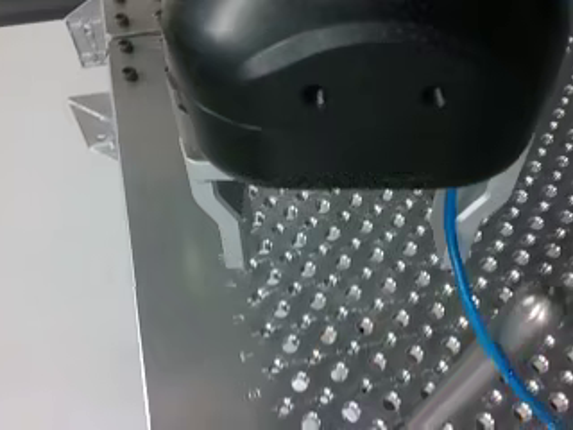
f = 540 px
In the depth comparison of the post at (532, 323) and pixel (396, 337), the closer one is the post at (532, 323).
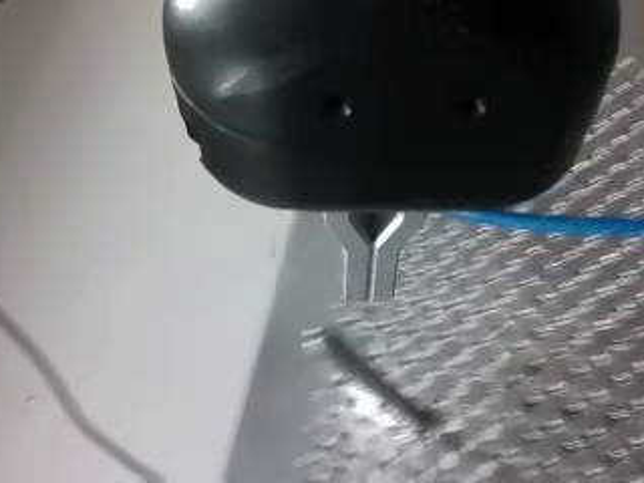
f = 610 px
In the depth comparison of pixel (568, 288) and pixel (174, 290), the closer one is pixel (568, 288).
